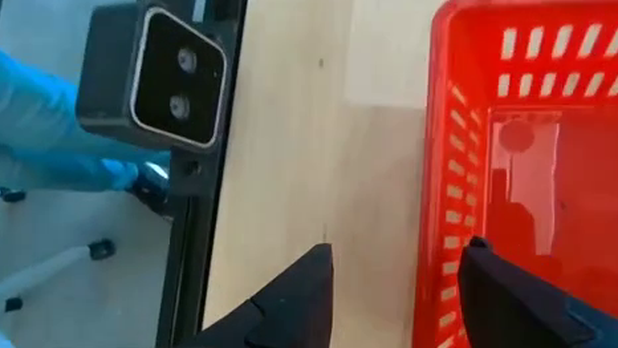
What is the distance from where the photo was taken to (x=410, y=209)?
0.16 meters

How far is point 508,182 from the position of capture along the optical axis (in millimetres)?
149

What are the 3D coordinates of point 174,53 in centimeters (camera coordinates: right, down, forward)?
(-4.8, -4.4, 16.5)

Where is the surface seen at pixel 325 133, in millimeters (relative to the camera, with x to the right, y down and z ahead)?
(8, -17, 182)

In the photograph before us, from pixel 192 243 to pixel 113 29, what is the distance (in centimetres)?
9.2

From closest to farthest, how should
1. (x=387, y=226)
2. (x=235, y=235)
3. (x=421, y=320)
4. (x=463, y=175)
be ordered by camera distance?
(x=421, y=320)
(x=463, y=175)
(x=387, y=226)
(x=235, y=235)

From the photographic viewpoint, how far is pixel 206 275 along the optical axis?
19.6 centimetres

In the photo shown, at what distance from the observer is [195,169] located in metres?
0.20

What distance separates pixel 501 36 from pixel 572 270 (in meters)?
0.08

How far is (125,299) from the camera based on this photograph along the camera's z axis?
47.71 inches

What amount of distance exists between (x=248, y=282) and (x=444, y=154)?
11.1 cm

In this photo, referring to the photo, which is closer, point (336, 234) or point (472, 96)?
point (472, 96)

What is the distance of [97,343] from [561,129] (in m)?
1.35

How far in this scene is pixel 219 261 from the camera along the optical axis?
19.2 cm

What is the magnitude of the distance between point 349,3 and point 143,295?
3.851ft

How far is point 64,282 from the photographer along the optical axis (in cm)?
129.4

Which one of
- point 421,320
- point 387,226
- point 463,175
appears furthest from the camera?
point 387,226

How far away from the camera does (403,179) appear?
16.6 cm

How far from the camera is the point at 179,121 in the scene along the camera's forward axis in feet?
0.55

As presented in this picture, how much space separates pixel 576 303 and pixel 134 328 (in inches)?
50.79

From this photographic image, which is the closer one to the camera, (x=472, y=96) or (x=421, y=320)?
(x=421, y=320)

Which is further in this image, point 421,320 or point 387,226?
point 387,226

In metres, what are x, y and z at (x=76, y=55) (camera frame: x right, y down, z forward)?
(-0.710, -0.365, 1.420)
